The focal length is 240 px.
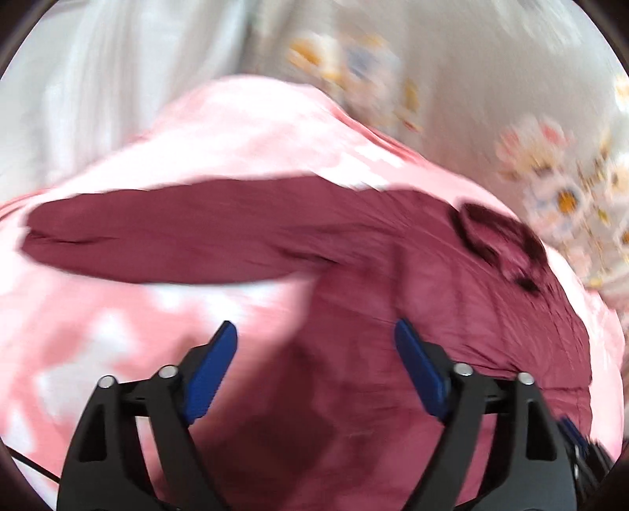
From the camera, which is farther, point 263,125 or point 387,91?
point 387,91

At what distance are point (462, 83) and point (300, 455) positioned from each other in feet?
1.968

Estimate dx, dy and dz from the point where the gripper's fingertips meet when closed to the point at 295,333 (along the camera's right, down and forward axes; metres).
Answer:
(-0.014, 0.024, 0.042)

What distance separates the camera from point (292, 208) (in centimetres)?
25.7

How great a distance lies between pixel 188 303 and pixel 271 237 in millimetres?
96

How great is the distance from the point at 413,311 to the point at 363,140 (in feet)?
1.379

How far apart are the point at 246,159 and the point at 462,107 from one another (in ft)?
1.467

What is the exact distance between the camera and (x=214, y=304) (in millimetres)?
180

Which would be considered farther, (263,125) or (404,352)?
(263,125)

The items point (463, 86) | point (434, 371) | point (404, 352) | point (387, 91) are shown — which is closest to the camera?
point (434, 371)

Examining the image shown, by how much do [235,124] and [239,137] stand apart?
4.0 cm

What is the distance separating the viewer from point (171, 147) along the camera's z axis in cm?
34.1

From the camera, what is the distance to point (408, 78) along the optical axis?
39.0 centimetres

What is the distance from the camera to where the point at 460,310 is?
20.8 centimetres

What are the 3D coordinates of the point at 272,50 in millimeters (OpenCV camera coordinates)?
(-106, -511, 440)

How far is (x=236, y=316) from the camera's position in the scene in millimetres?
178

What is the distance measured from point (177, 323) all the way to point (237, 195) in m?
0.166

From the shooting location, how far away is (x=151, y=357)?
13.4 centimetres

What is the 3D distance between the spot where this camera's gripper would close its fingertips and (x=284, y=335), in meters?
0.059

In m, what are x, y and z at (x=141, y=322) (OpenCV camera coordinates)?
(-0.136, 0.053, 0.149)

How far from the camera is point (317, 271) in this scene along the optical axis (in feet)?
0.711

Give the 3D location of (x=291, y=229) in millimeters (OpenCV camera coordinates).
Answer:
(-23, -24, 232)

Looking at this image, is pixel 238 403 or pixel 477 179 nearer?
pixel 238 403

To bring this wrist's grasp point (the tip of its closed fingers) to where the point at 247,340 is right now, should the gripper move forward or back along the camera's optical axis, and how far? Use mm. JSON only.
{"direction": "forward", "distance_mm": 37}

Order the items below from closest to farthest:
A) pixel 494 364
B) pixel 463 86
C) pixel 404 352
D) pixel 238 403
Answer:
pixel 404 352
pixel 238 403
pixel 494 364
pixel 463 86

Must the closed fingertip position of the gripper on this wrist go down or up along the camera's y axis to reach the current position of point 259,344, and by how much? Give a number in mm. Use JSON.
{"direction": "down", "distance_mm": 32}

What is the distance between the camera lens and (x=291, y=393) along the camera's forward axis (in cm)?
13.6
